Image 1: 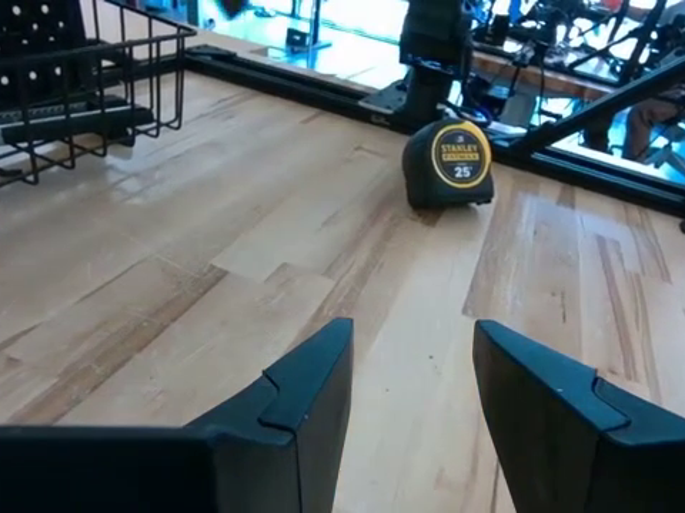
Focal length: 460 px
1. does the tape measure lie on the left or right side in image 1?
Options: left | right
right
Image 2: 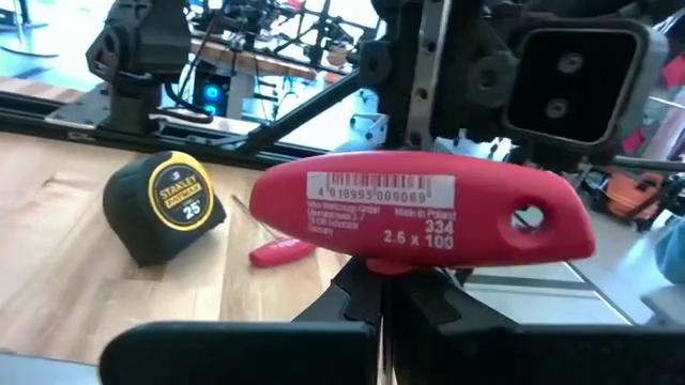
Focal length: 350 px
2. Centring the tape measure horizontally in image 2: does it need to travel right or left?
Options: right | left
right
